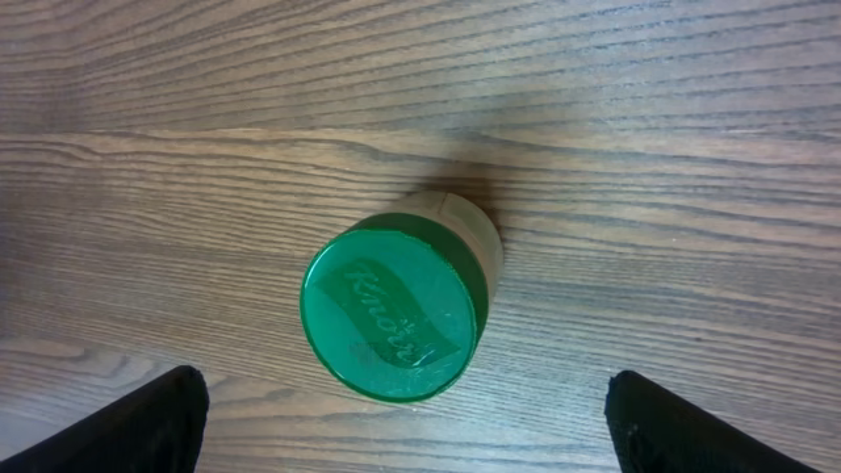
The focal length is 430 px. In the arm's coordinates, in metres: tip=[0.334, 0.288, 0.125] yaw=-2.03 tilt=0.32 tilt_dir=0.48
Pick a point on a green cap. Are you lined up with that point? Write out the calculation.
Green cap: pixel (396, 301)
Where the gripper would land: (454, 310)
Error right in the image: about -0.019 m
Error up in the image: about 0.001 m
Image right, in the arm's axes = (cos(yaw), sin(yaw)) = (cos(-2.03), sin(-2.03)) = (-0.443, -0.896)
Image up, in the arm's axes = (-sin(yaw), cos(yaw)) = (0.896, -0.443)
Move = error right * image right + error up * image up = -0.019 * (-0.443, -0.896) + 0.001 * (0.896, -0.443) = (0.009, 0.017) m
New position = tip + move = (0.334, 0.288) + (0.009, 0.017) = (0.343, 0.305) m
Length of the move = sqrt(0.009^2 + 0.017^2) = 0.019 m
Lined up (within 0.02 m)? 0.019 < 0.02, so yes
